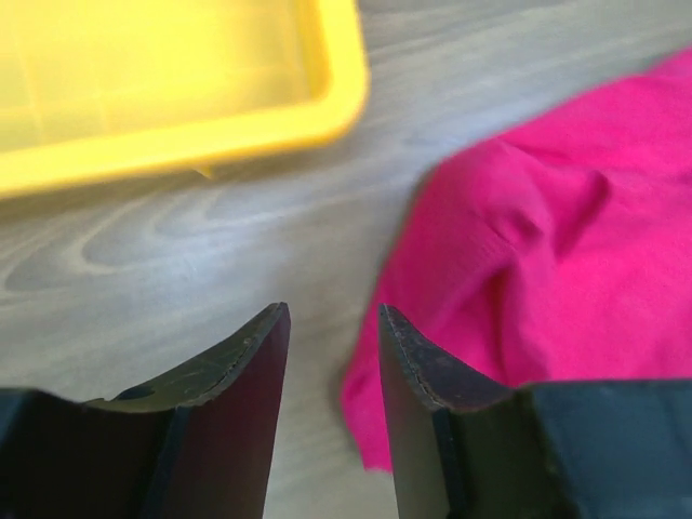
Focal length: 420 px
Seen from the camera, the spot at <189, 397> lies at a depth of 7 cm.
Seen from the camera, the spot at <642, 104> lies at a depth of 19 cm.
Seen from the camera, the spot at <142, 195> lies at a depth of 18 cm.
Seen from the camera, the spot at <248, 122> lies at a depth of 13 cm.
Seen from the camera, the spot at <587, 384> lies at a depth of 3 cm.
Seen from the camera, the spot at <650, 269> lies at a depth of 20 cm.
